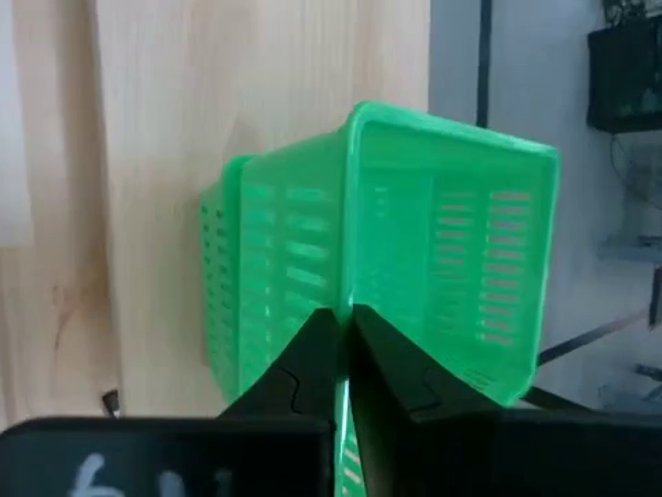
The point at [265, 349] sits 14.7 cm from the camera.
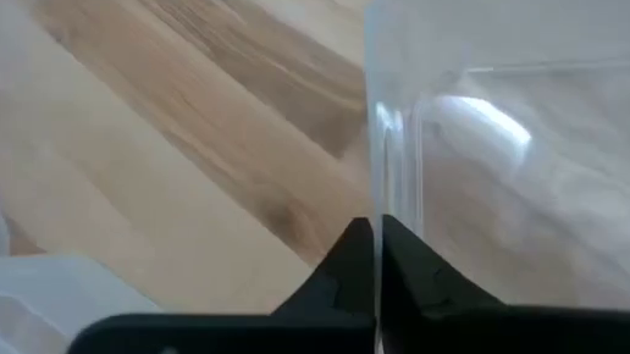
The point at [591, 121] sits 14.3 cm from the camera.
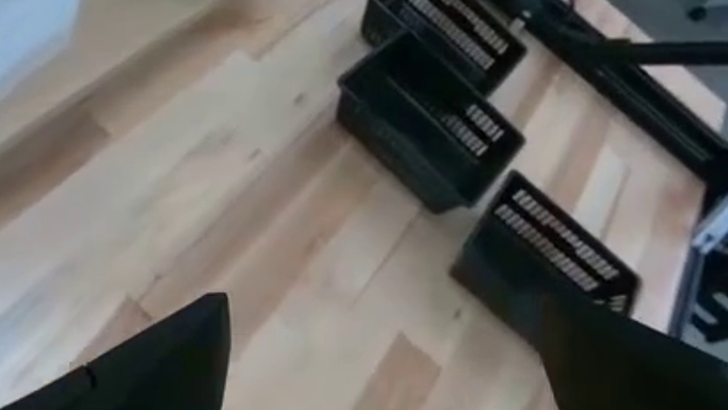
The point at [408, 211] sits 52.3 cm from the camera.
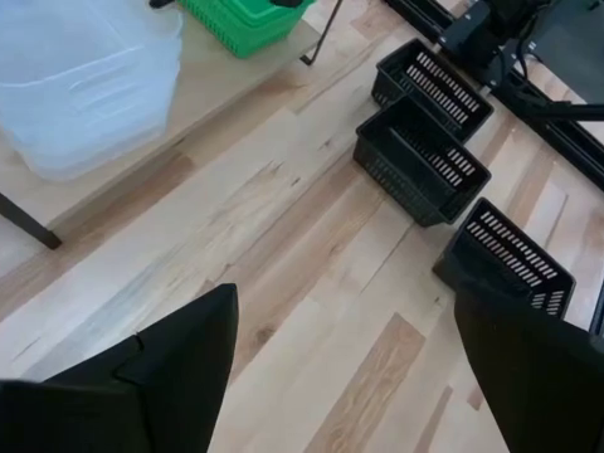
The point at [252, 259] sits 42.2 cm from the camera.
